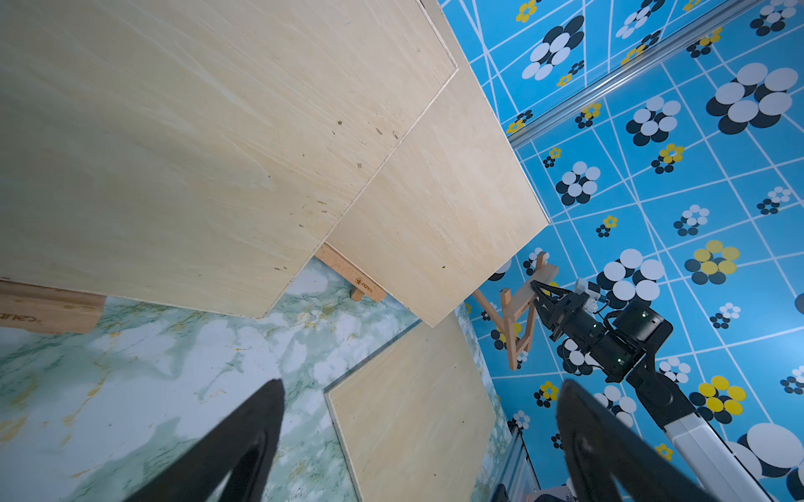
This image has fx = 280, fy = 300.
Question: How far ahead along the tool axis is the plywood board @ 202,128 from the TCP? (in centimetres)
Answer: 12.4

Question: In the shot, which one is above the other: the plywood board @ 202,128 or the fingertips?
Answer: the plywood board @ 202,128

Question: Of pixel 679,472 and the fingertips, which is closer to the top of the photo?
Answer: the fingertips

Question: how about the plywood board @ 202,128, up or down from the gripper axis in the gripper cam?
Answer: up

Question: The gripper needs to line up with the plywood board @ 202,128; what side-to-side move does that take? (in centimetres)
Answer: 13.4 to the left

